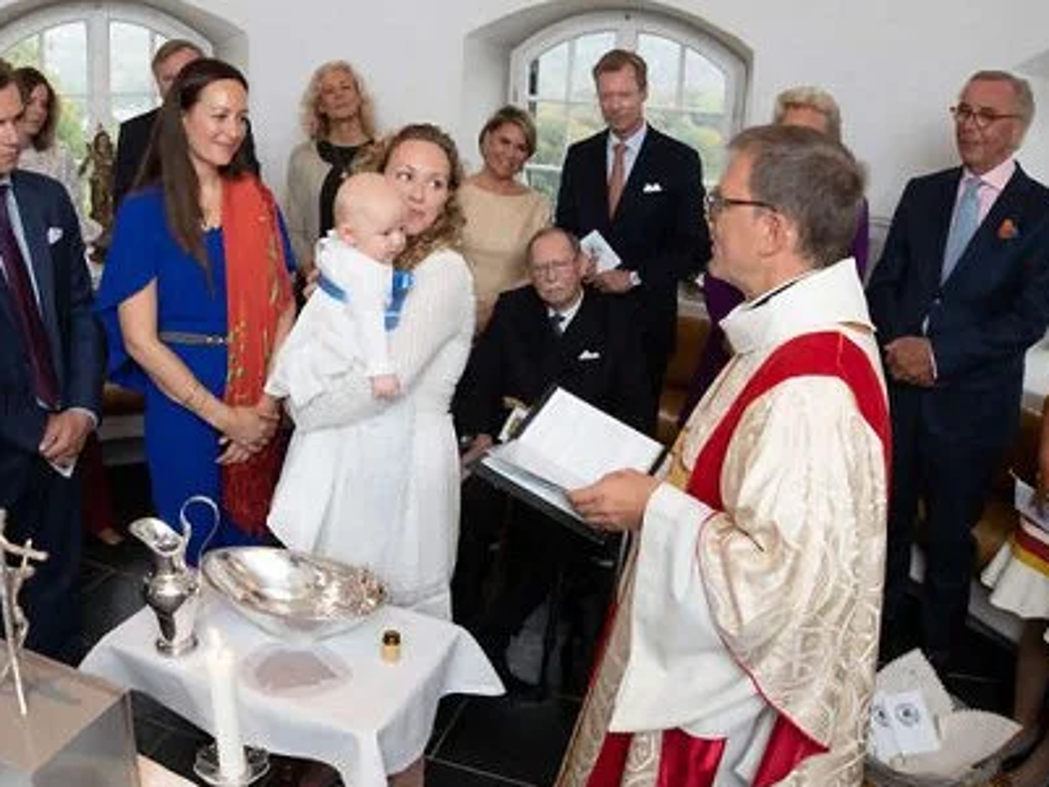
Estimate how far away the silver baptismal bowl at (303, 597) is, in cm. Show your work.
Endpoints: (200, 563), (380, 608)
Actual size ≈ 38.2 cm
Apparent size = sqrt((380 - 200)^2 + (608 - 563)^2) = 186 px
Focal length ≈ 1120 px
Depth = focal length * actual size / apparent size = 1120 * 38.2 / 186 = 230.0 cm
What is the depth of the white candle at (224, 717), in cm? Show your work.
Endpoints: (215, 629), (235, 786)
Actual size ≈ 18.2 cm
Apparent size = sqrt((235 - 215)^2 + (786 - 629)^2) = 158 px
Depth = focal length * actual size / apparent size = 1120 * 18.2 / 158 = 129.0 cm
